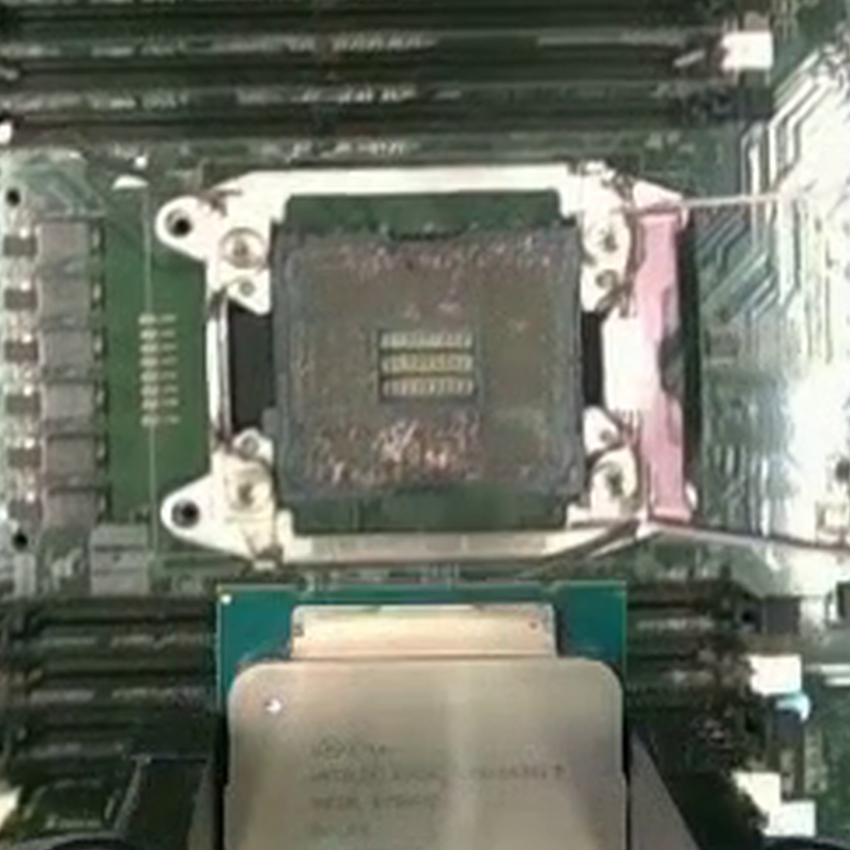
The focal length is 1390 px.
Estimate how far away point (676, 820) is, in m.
0.123
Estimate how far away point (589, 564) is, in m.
0.271
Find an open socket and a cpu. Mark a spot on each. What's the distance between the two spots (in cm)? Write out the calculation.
Open socket: at (431, 376), depth ≈ 26.8 cm
Cpu: at (425, 802), depth ≈ 14.4 cm
Offset in the image plane ≈ 3.3 cm
Depth offset = 26.8 - 14.4 = 12.4 cm
Total distance = √(offset in the image plane² + depth offset²) = √(3.3² + 12.4²) = 12.8 cm
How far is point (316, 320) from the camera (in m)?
0.268
